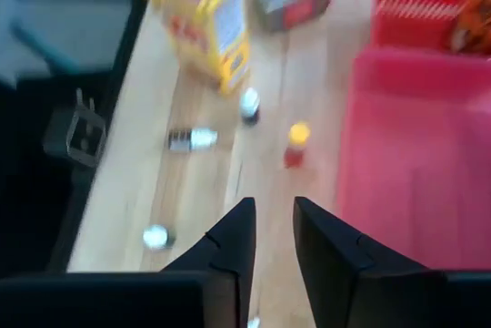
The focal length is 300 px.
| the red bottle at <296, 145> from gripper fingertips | 5.9 in. |
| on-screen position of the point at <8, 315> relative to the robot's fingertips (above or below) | Below. |
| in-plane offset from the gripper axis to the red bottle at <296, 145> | Right by 1.0 in, then down by 0.8 in. |
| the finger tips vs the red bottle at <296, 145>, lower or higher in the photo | Lower. |
